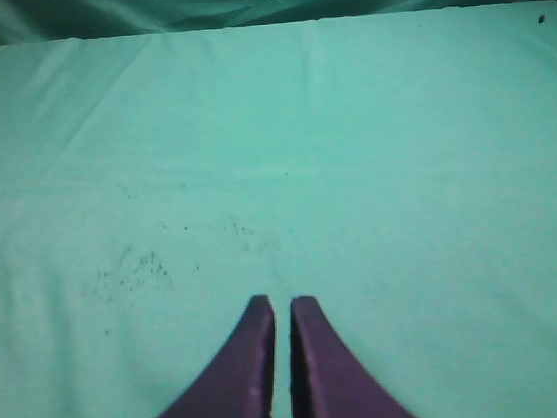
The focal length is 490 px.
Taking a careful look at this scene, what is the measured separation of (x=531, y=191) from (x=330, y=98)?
206 millimetres

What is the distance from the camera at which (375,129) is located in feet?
1.365

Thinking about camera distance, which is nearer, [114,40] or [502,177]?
[502,177]

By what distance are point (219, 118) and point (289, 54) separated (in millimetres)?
147

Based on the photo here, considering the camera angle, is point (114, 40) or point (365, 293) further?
point (114, 40)

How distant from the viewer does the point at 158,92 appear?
21.07 inches

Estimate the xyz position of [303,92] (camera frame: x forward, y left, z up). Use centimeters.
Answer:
(48.7, -2.5, 11.7)

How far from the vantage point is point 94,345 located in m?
0.287

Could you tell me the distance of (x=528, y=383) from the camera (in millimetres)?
233

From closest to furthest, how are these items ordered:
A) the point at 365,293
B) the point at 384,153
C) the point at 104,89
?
the point at 365,293, the point at 384,153, the point at 104,89

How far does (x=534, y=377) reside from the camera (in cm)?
23.5

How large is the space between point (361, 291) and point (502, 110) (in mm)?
228

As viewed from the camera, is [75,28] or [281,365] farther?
[75,28]

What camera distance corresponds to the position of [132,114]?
0.504m

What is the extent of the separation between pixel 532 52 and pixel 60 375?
1.618 feet

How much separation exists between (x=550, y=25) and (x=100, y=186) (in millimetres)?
492

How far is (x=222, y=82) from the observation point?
1.742ft

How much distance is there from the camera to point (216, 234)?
34.4 cm

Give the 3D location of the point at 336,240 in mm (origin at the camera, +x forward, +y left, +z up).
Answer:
(322, -38, -21)

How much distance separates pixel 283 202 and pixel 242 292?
85 millimetres

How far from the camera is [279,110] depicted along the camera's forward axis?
46.6cm

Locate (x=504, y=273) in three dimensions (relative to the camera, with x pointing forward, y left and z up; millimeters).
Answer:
(282, -129, -37)

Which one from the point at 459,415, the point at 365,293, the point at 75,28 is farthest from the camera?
the point at 75,28
